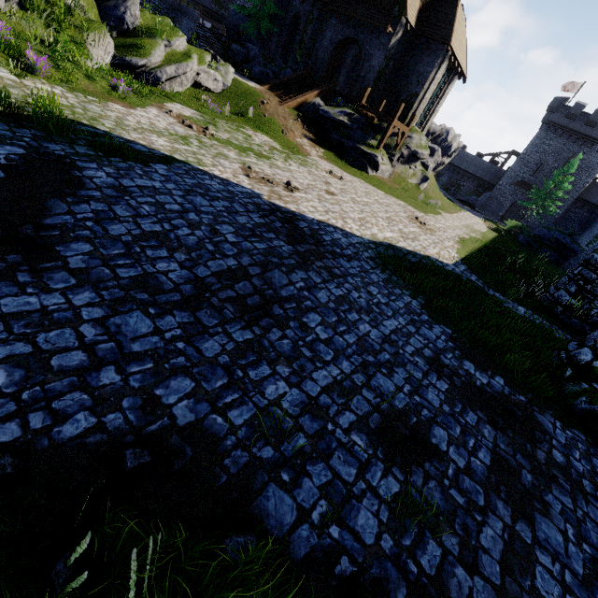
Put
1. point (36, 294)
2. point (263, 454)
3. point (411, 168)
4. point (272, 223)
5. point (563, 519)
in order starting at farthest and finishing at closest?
point (411, 168) → point (272, 223) → point (563, 519) → point (36, 294) → point (263, 454)

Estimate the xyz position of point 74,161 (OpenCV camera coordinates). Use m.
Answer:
(-4.45, -2.73, 5.93)

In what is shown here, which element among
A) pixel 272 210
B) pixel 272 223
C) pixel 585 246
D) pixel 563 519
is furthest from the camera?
pixel 585 246

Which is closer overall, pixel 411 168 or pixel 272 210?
pixel 272 210

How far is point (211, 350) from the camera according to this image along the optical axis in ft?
13.6

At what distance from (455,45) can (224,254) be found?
96.3 ft

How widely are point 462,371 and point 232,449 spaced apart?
5.36m

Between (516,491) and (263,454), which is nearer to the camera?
(263,454)

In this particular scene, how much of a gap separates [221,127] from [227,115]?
4.28 m

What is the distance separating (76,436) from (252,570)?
6.19ft

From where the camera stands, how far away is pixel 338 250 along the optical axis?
852 cm

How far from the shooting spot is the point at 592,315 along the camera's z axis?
12125 mm

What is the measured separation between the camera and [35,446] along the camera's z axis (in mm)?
2498

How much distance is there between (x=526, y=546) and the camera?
3.72 meters

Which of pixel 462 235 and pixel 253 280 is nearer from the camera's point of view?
pixel 253 280

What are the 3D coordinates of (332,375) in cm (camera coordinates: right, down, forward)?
(52, 120, 472)

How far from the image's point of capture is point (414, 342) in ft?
21.6

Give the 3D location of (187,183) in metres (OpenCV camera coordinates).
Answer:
(-2.73, -2.82, 7.31)

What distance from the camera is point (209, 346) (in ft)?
13.8

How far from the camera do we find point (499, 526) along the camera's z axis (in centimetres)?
379

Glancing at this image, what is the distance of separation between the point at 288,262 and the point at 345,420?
356cm

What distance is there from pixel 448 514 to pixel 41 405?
4585mm

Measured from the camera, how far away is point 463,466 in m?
4.33
